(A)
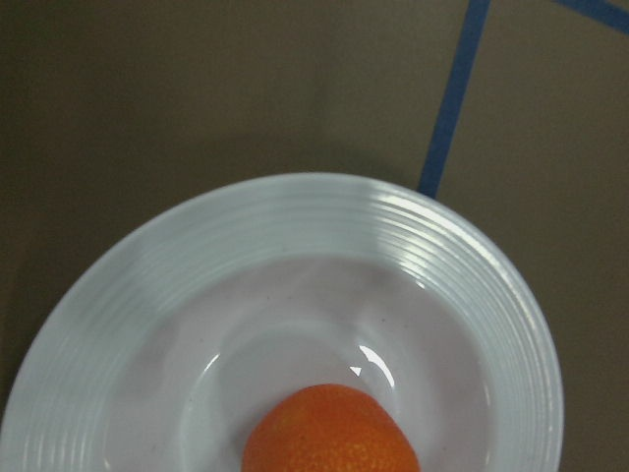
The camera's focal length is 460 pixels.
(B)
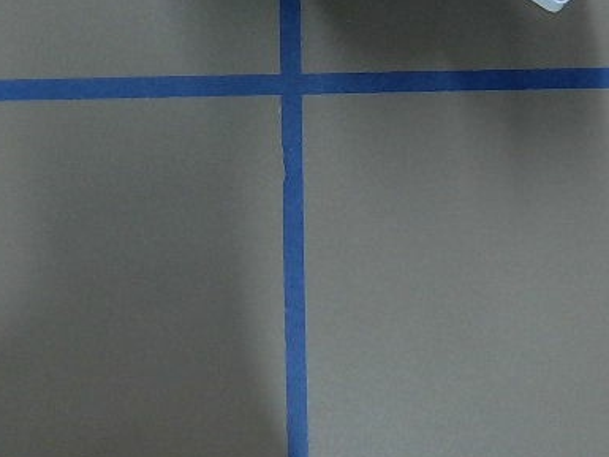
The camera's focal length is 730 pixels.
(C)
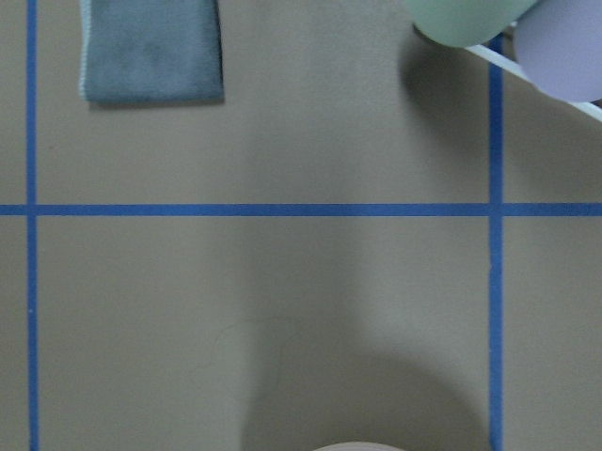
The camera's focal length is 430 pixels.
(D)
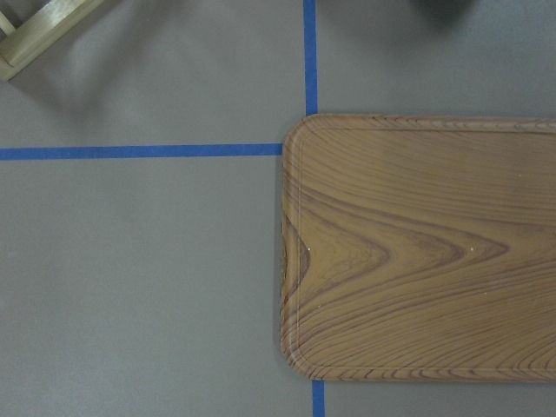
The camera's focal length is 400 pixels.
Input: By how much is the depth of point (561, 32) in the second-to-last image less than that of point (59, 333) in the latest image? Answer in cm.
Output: 9.2 cm
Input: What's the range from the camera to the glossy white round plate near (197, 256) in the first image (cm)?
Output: 15.4 cm
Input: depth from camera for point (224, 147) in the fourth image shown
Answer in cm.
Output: 33.5 cm
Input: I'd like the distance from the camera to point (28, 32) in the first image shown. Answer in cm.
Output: 16.9 cm
